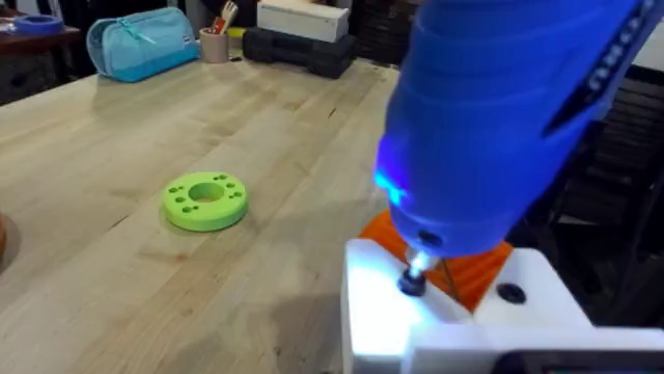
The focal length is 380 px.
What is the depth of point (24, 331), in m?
0.298
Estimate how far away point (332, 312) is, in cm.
35.0
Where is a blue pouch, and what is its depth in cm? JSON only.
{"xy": [141, 43], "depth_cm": 71.6}
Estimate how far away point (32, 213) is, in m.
0.404
